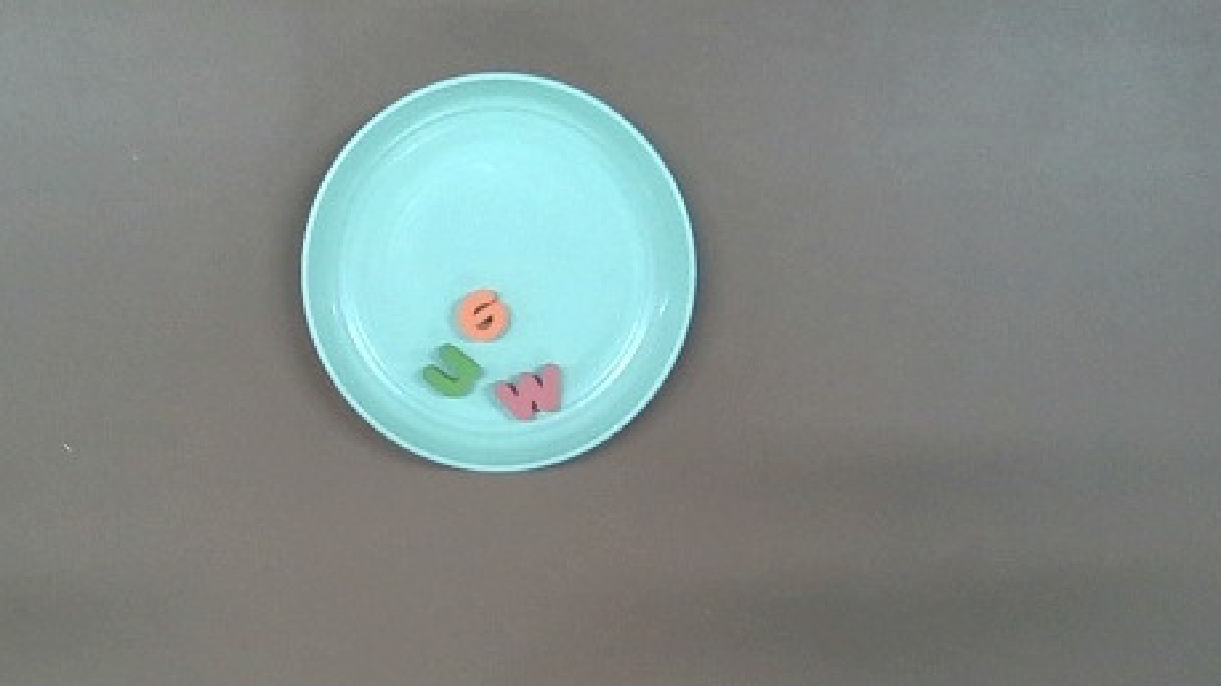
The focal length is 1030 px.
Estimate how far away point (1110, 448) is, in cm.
56.4
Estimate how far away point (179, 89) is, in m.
0.521
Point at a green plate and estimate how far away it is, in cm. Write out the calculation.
Position in the image: (365, 203)
Opposite edges: (498, 73), (498, 471)
Apparent span = 471 - 73 = 398 px
Actual span: about 20.0 cm
Depth = focal length * actual span / apparent span = 1030 * 20.0 / 398 = 51.8 cm
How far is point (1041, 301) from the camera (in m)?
0.547
